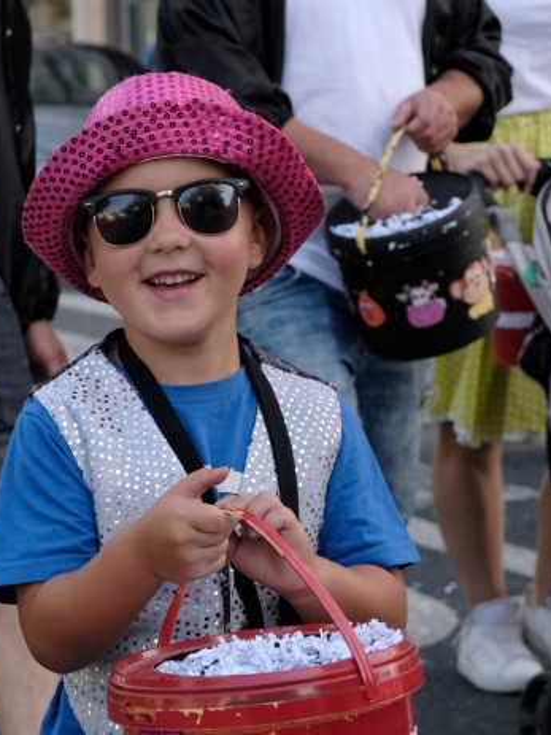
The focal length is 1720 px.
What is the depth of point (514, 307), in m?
4.652
